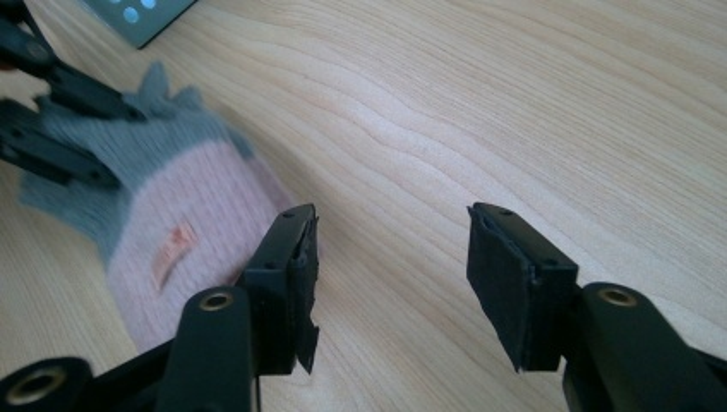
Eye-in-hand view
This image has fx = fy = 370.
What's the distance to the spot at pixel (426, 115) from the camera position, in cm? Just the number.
20.6
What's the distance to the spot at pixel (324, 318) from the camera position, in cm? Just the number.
17.3
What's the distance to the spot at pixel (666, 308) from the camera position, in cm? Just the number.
15.1
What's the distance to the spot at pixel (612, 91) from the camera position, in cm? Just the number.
19.2
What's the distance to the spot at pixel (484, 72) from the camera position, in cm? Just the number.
21.0
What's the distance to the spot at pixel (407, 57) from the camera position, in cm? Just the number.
22.4
